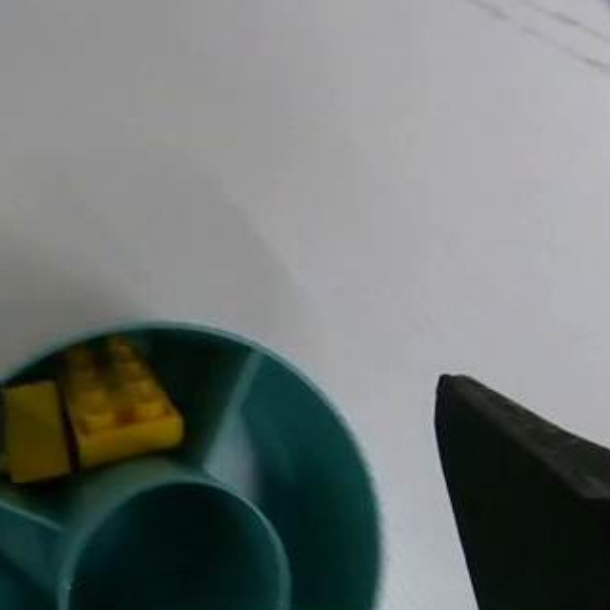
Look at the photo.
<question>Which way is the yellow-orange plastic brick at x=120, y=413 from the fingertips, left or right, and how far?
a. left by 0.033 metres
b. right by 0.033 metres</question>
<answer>a.</answer>
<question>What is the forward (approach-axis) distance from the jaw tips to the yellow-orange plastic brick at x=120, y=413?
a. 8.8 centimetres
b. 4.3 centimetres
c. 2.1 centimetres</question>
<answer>b.</answer>
